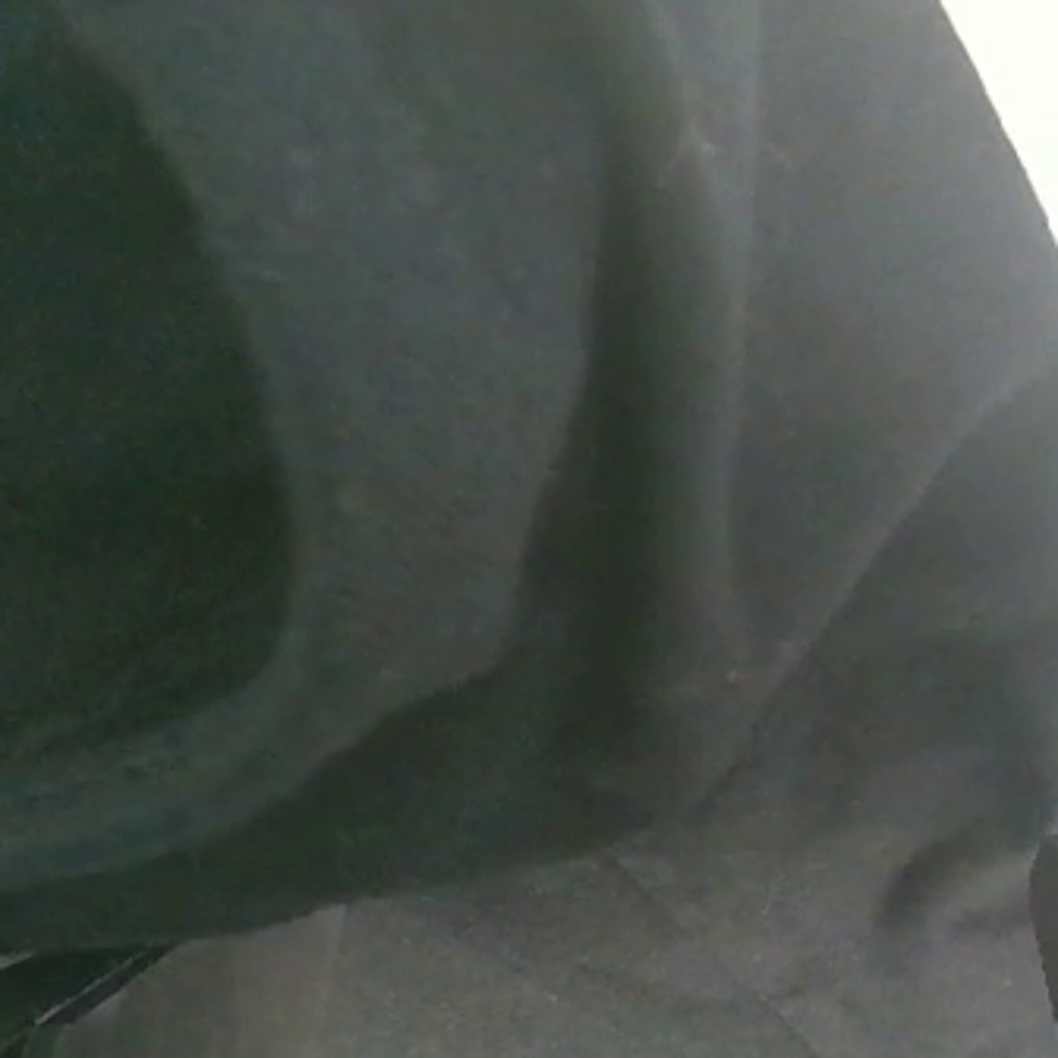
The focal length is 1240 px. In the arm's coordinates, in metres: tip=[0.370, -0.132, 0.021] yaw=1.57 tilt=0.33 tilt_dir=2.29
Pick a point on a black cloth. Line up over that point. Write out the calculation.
Black cloth: at (499, 445)
Where the gripper would land: (675, 856)
Gap right in the image ≈ -0.016 m
Gap up in the image ≈ 0.060 m
Image right, in the arm's axes = (cos(yaw), sin(yaw)) = (cos(1.57), sin(1.57)) = (0.001, 1.000)
Image up, in the arm's axes = (-sin(yaw), cos(yaw)) = (-1.000, 0.001)
Move = gap right × image right + gap up × image up = -0.016 × (0.001, 1.000) + 0.060 × (-1.000, 0.001) = (-0.060, -0.016) m
Goal = tip + move = (0.370, -0.132) + (-0.060, -0.016) = (0.310, -0.148) m
Distance to move = √((-0.060)² + (-0.016)²) = 0.062 m
Already lined up (within 0.02 m)? 0.062 ≥ 0.02, so no
